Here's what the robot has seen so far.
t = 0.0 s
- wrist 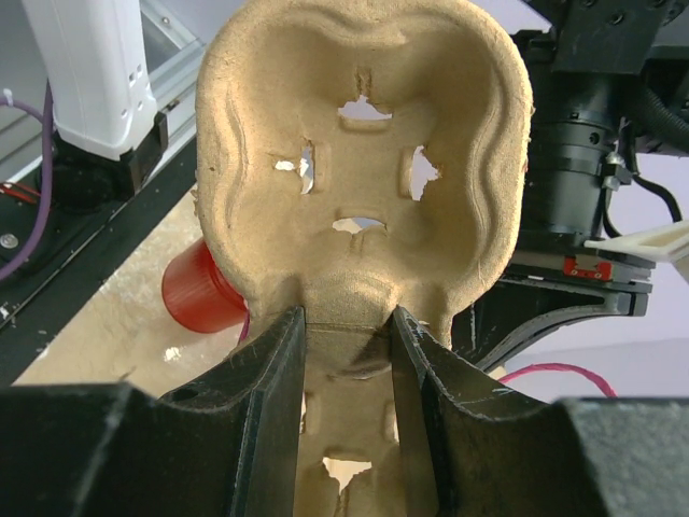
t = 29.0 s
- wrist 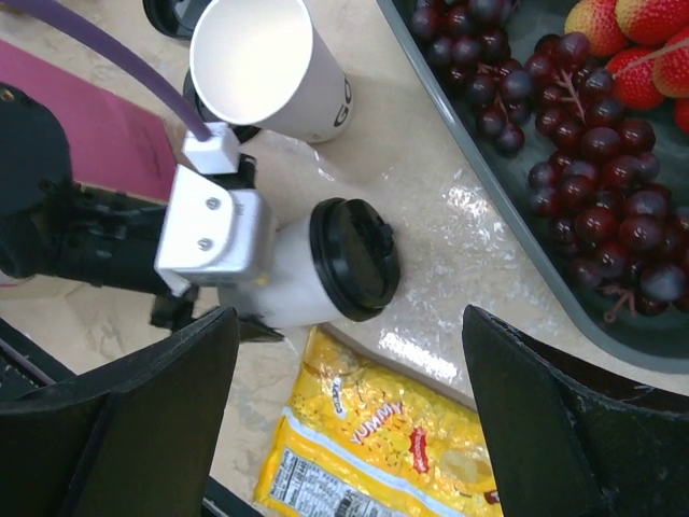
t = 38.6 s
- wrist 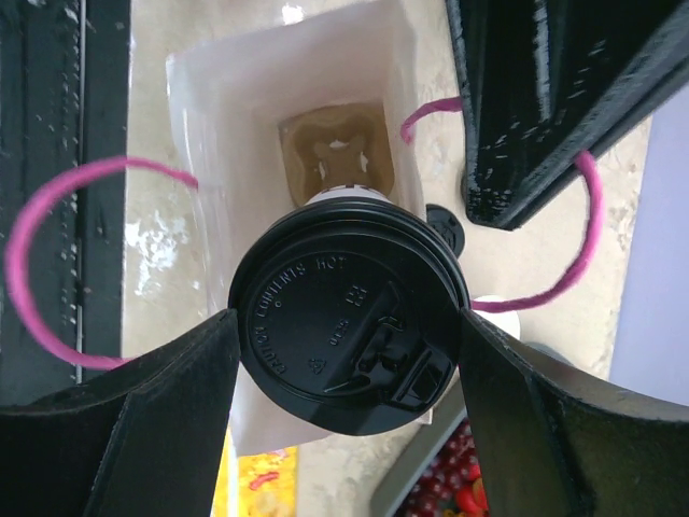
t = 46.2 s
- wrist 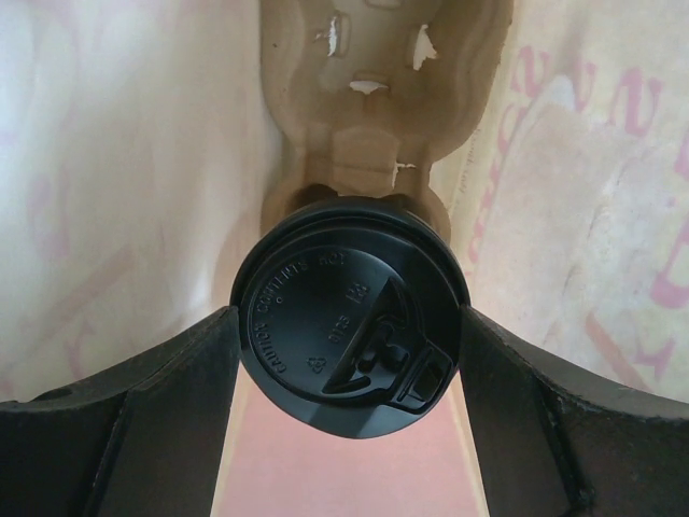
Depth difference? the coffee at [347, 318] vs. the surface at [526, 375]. About 58 mm.
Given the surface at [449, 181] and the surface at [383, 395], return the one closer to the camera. The surface at [383, 395].
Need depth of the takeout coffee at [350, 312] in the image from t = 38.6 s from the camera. About 145 mm.
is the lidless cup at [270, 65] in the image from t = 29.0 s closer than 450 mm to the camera Yes.
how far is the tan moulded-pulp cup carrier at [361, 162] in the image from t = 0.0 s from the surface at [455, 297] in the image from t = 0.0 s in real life About 66 mm.
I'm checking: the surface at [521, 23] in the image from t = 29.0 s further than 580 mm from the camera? No.
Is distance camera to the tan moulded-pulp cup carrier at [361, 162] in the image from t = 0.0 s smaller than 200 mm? Yes.
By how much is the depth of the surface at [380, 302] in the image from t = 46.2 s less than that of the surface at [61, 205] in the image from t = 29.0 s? 47 mm.
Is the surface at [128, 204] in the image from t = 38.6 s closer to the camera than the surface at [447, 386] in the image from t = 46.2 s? No.
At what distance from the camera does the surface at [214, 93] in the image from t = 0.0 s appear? About 133 mm.
